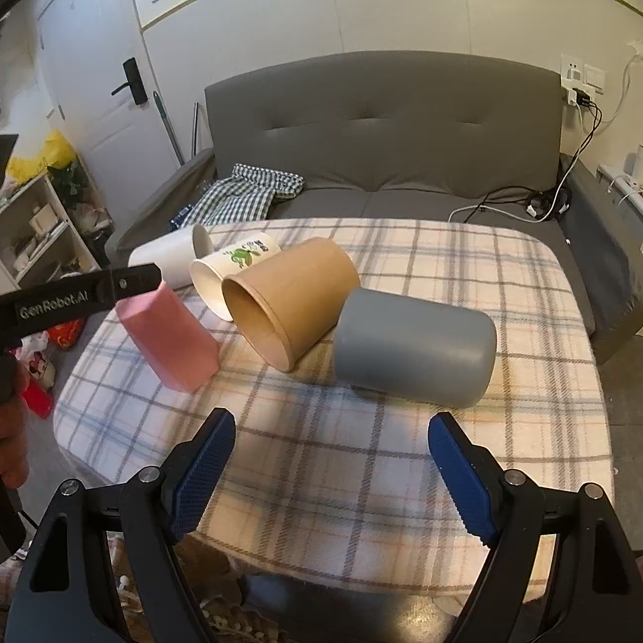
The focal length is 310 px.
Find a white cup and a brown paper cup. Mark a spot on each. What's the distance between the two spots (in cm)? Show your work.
White cup: pixel (207, 271), depth ≈ 27.6 cm
Brown paper cup: pixel (287, 300), depth ≈ 20.3 cm
Gap in the image plane ≈ 9.9 cm
Depth gap = 27.6 - 20.3 = 7.3 cm
Straight-line distance = sqrt(gap in the image plane^2 + depth gap^2) = sqrt(9.9^2 + 7.3^2) = 12.3 cm
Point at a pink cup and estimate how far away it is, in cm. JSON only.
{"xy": [177, 346], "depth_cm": 22.1}
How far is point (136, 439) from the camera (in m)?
0.223
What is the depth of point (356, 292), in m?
0.202
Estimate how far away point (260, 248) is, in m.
0.288
